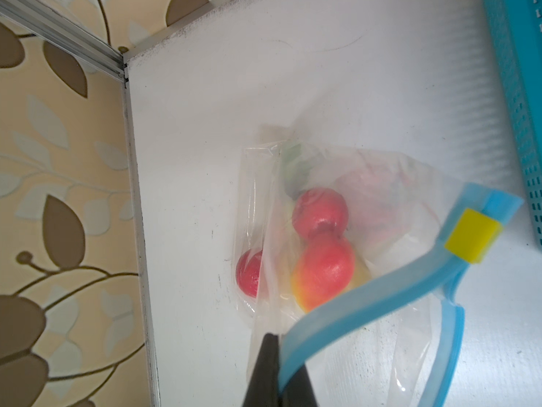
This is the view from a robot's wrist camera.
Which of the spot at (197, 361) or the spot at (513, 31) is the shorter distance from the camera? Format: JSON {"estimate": "spot at (513, 31)"}
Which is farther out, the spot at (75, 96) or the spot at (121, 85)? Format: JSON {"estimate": "spot at (121, 85)"}
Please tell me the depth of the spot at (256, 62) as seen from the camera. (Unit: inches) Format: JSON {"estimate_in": 14.7}
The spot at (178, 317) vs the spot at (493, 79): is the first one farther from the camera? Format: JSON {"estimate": true}
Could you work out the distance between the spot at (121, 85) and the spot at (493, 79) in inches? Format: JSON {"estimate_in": 25.7}
